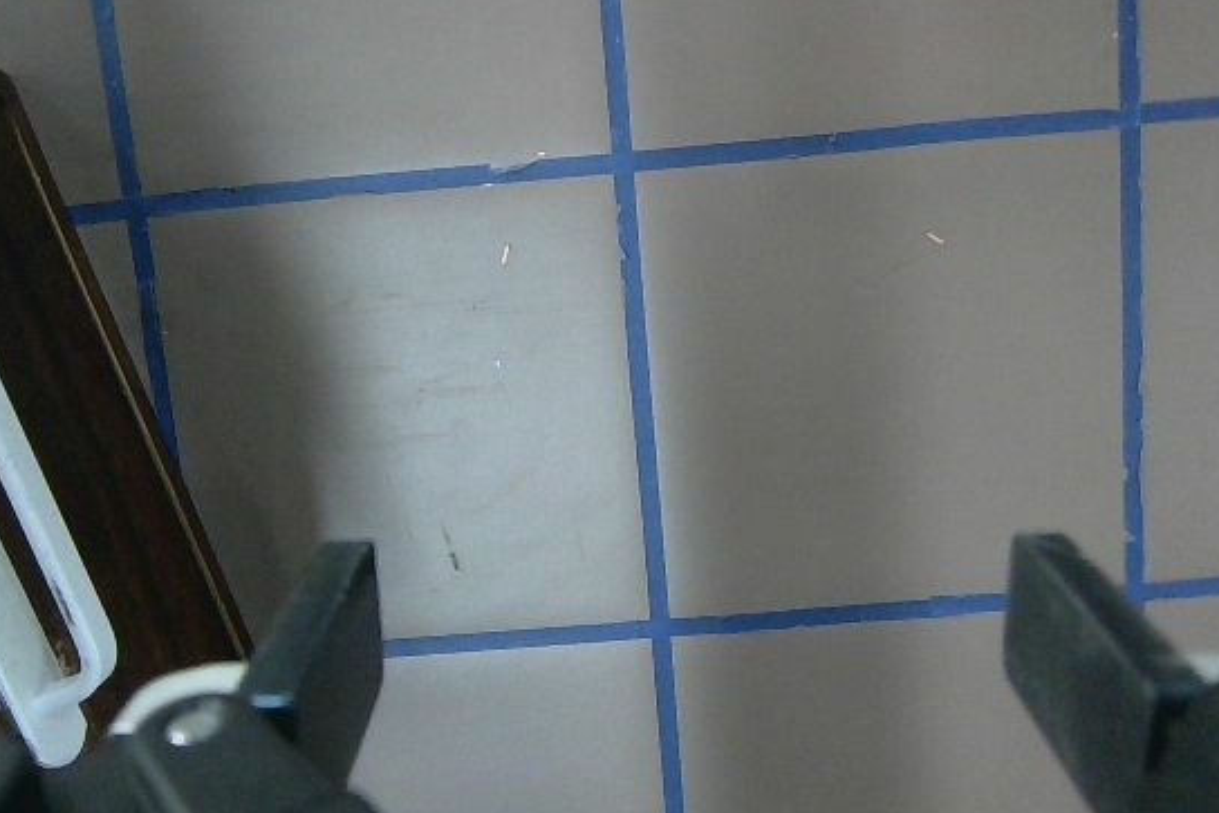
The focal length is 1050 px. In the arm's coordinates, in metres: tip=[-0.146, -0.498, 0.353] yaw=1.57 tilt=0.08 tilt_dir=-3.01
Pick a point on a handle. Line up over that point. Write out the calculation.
Handle: at (14, 471)
Going straight down, the gripper lands at: (666, 299)
Gap right in the image ≈ -0.221 m
Gap up in the image ≈ -0.036 m
Image right, in the arm's axes = (cos(yaw), sin(yaw)) = (cos(1.57), sin(1.57)) = (0.001, 1.000)
Image up, in the arm's axes = (-sin(yaw), cos(yaw)) = (-1.000, 0.001)
Move = gap right × image right + gap up × image up = -0.221 × (0.001, 1.000) + (-0.036) × (-1.000, 0.001) = (0.036, -0.221) m
Goal = tip + move = (-0.146, -0.498) + (0.036, -0.221) = (-0.110, -0.719) m
Distance to move = √(0.036² + (-0.221)²) = 0.224 m
Already lined up (within 0.02 m)? 0.224 ≥ 0.02, so no
